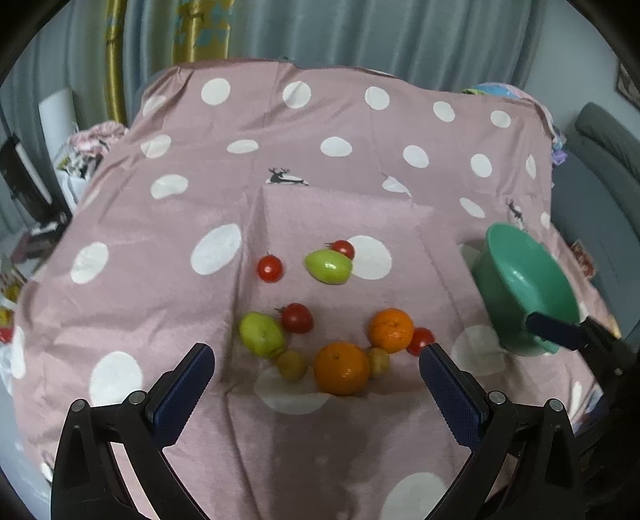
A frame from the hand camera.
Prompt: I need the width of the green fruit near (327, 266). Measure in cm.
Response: 3.5 cm

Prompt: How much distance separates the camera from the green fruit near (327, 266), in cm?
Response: 25.6 cm

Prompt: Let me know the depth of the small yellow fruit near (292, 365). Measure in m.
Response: 0.192 m

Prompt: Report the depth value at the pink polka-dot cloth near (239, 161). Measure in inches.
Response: 16.4 in

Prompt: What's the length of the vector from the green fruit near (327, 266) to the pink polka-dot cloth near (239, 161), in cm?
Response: 30.4 cm

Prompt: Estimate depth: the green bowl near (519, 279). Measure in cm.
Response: 31.7 cm

